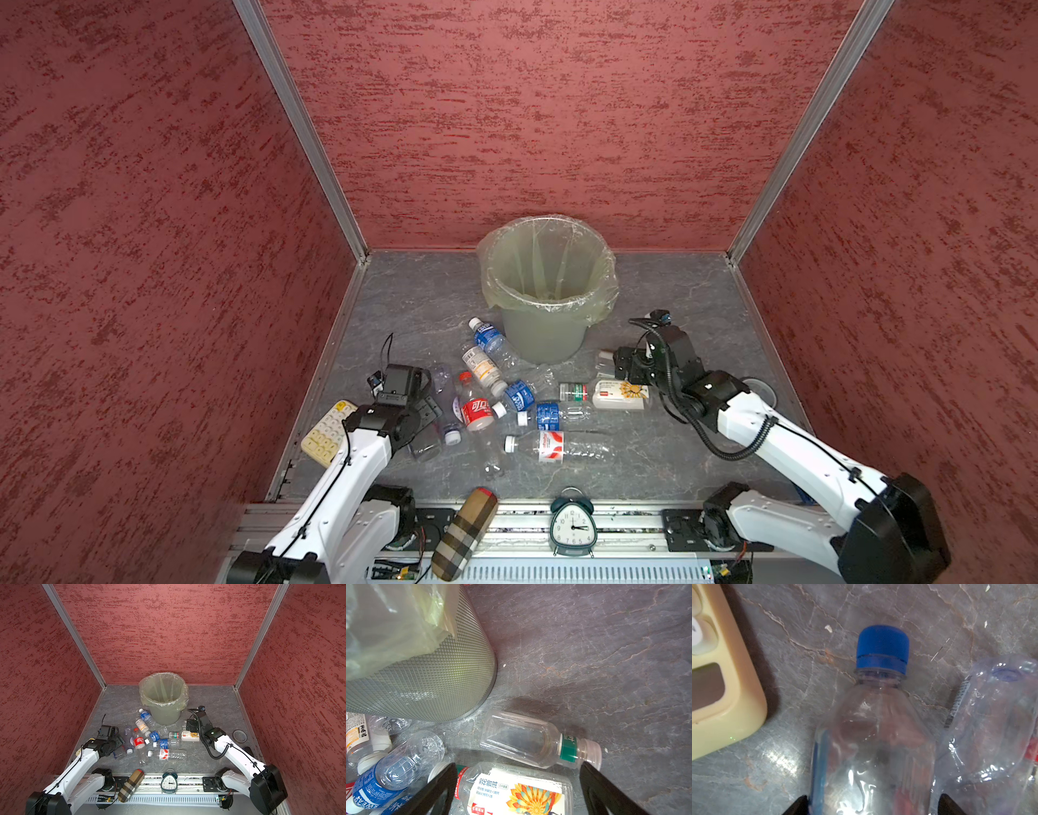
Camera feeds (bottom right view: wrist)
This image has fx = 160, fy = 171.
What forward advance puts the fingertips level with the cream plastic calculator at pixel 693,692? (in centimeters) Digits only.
2.3
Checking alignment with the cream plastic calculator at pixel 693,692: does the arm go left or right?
left
